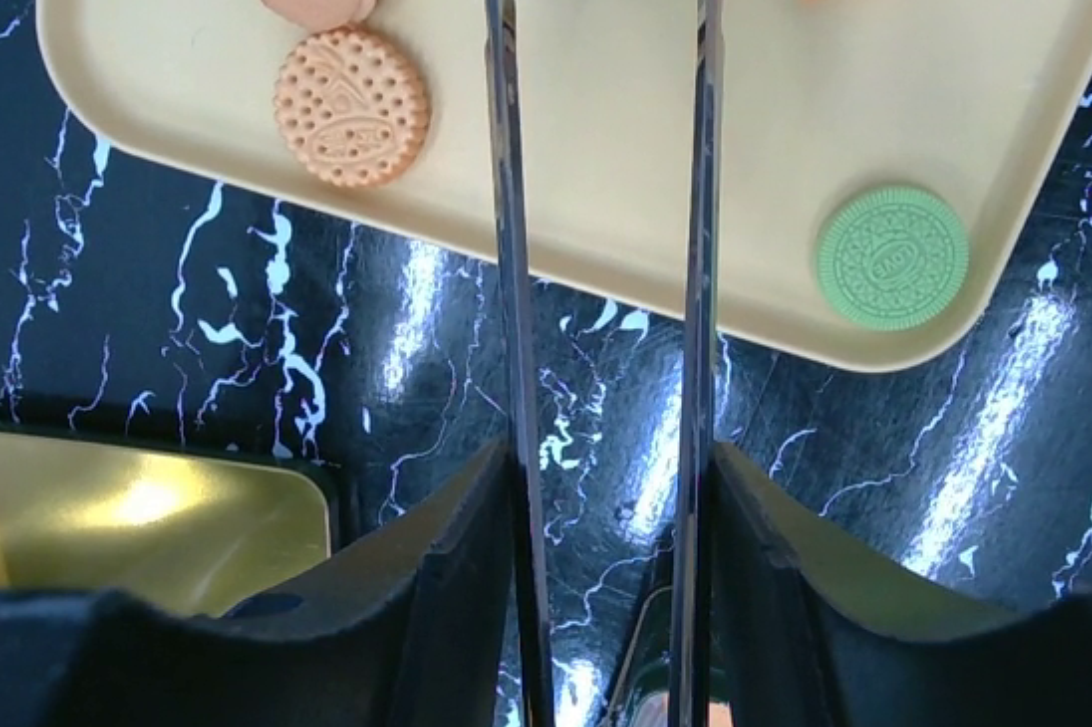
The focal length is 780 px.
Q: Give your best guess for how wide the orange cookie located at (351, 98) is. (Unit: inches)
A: 1.9 in
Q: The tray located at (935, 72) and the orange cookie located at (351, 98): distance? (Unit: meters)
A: 0.174 m
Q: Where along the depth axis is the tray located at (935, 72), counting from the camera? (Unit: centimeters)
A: 22.5 cm
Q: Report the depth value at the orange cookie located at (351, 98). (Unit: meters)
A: 0.237 m
